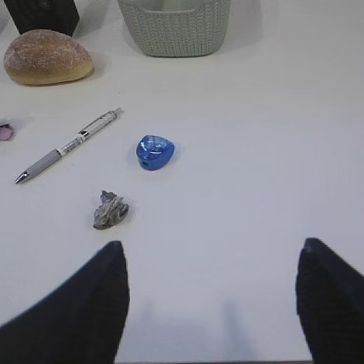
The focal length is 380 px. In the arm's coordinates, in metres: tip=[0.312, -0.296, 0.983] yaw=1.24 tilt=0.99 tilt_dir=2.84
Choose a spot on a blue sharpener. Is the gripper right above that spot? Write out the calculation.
Blue sharpener: at (155, 151)
Going straight down, the gripper lands at: (219, 348)
Offset right in the picture ≈ -0.063 m
Offset up in the picture ≈ 0.197 m
Picture right, in the arm's axes = (cos(yaw), sin(yaw)) = (cos(1.24), sin(1.24)) = (0.325, 0.946)
Picture up, in the arm's axes = (-sin(yaw), cos(yaw)) = (-0.946, 0.325)
Move = offset right × picture right + offset up × picture up = -0.063 × (0.325, 0.946) + 0.197 × (-0.946, 0.325) = (-0.207, 0.004) m
Target = tip + move = (0.312, -0.296) + (-0.207, 0.004) = (0.105, -0.292) m
Distance to move = √((-0.207)² + 0.004²) = 0.207 m
Lined up (within 0.02 m)? 0.207 ≥ 0.02, so no
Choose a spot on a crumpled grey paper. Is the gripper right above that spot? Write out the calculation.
Crumpled grey paper: at (110, 211)
Going straight down, the gripper lands at: (219, 348)
Offset right in the picture ≈ -0.103 m
Offset up in the picture ≈ 0.123 m
Picture right, in the arm's axes = (cos(yaw), sin(yaw)) = (cos(1.24), sin(1.24)) = (0.325, 0.946)
Picture up, in the arm's axes = (-sin(yaw), cos(yaw)) = (-0.946, 0.325)
Move = offset right × picture right + offset up × picture up = -0.103 × (0.325, 0.946) + 0.123 × (-0.946, 0.325) = (-0.150, -0.057) m
Target = tip + move = (0.312, -0.296) + (-0.150, -0.057) = (0.162, -0.353) m
Distance to move = √((-0.150)² + (-0.057)²) = 0.160 m
Lined up (within 0.02 m)? 0.160 ≥ 0.02, so no
